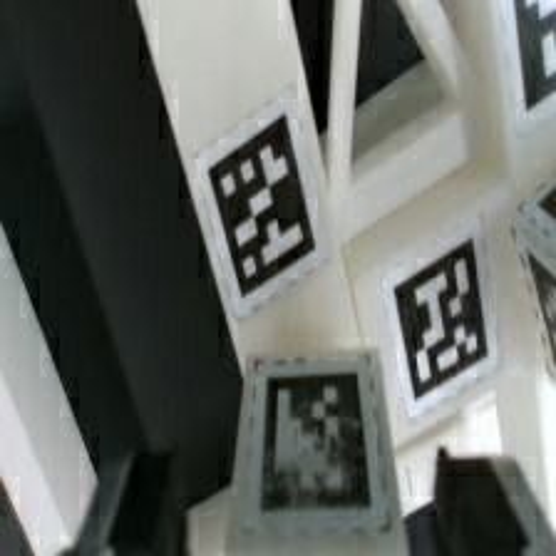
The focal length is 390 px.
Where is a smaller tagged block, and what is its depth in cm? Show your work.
Position in the image: (256, 184)
Endpoints: (209, 218), (315, 193)
Span in pixels = sqrt((315 - 209)^2 + (218 - 193)^2) = 109 px
Real span: about 2.6 cm
Depth = focal length * real span / span in pixels = 390 * 2.6 / 109 = 9.3 cm
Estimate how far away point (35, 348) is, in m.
0.217
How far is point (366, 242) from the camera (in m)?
0.103
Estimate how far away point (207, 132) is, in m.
0.091
